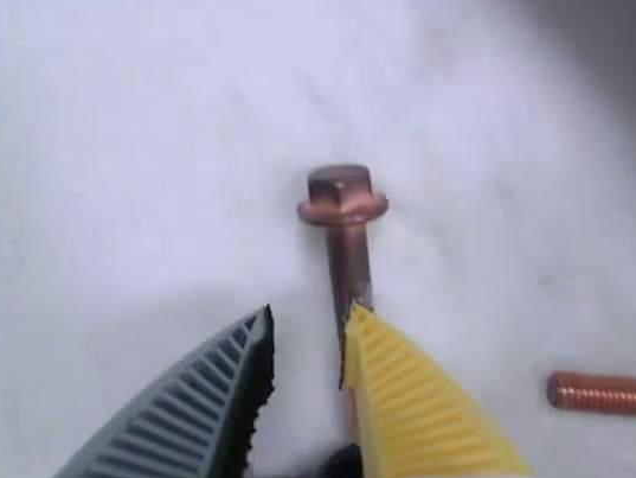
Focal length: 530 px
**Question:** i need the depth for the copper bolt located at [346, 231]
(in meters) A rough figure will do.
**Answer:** approximately 0.13 m

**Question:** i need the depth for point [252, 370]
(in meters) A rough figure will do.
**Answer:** approximately 0.11 m

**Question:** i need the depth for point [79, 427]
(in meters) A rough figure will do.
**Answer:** approximately 0.16 m

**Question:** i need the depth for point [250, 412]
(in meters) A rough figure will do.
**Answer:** approximately 0.11 m

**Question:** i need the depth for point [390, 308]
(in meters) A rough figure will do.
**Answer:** approximately 0.14 m

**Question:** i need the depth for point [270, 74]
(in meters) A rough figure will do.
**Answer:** approximately 0.12 m

